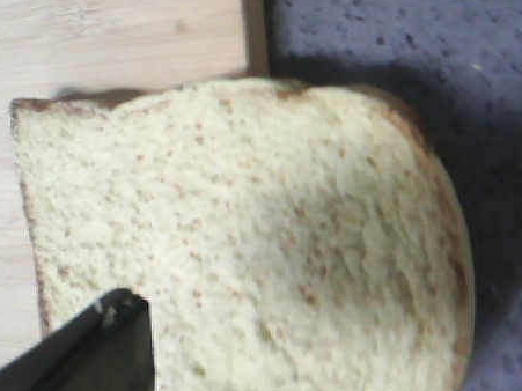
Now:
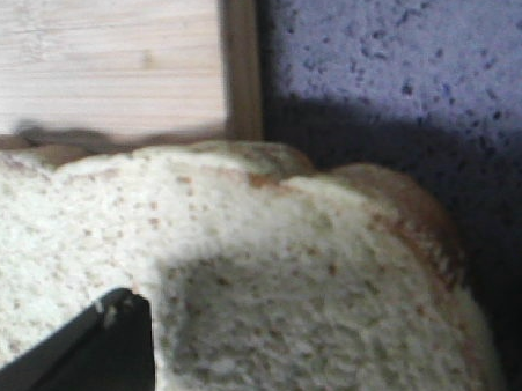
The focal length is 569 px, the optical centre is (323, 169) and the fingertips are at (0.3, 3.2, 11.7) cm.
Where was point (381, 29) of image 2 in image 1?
out of view
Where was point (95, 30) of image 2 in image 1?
[134, 8]
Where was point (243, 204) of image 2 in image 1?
[273, 113]
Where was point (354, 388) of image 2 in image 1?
[361, 242]
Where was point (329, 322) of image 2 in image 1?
[341, 195]
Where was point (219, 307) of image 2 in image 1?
[253, 199]
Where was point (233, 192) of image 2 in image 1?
[264, 106]
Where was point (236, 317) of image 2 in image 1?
[267, 205]
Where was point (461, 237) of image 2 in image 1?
[429, 127]
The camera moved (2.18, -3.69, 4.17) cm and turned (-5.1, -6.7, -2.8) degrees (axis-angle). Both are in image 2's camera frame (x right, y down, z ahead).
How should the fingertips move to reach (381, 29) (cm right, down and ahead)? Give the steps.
Match in image 1: out of view, so can't triangulate
Depth by eye: about 13.4 cm
Right of the camera = (x - centre x) * depth / focal length = (381 - 323) * 13.4 / 569 = 1.4 cm
Down from the camera = (y - centre y) * depth / focal length = (29 - 169) * 13.4 / 569 = -3.3 cm
Offset = (right, down, depth) - fingertips = (1.4, -3.3, 13.4) - (0.3, 3.2, 11.7) = (1.1, -6.5, 1.7) cm
Between the fingers? no
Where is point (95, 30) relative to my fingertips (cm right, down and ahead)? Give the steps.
Match in image 1: (134, 8)
Lens distortion: small
With the camera's turn undone = (134, 8) rotated by (5.1, 6.7, 2.8) degrees = (210, -50)
Shift in x = 210 - 95 = 115 px
Pixels from centre = 210 - 323 = -113 px
Depth = (focal length * move right - pixels from centre * move ahead) / shift = (569 * 2.18 - (-113) * 4.17) / 115 = (1240.42 - (-471.21)) / 115 = 1711.63 / 115 = 14.9 cm
Right of the camera = (x - centre x) * depth / focal length = (95 - 323) * 14.9 / 569 = -6.0 cm
Down from the camera = (y - centre y) * depth / focal length = (30 - 169) * 14.9 / 569 = -3.6 cm
Offset = (right, down, depth) - fingertips = (-6.0, -3.6, 14.9) - (0.3, 3.2, 11.7) = (-6.3, -6.8, 3.2) cm
Between the fingers? no
